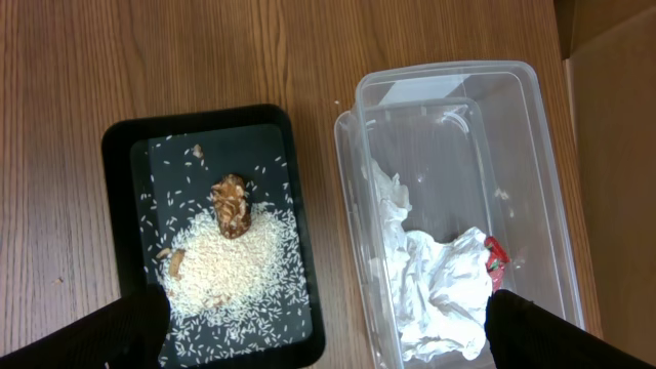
| fingertip advance needed to reach the red wrapper at (497, 254) (mm) | 221 |
| the red wrapper at (497, 254) horizontal offset from tool tip (mm) | 183 to the right |
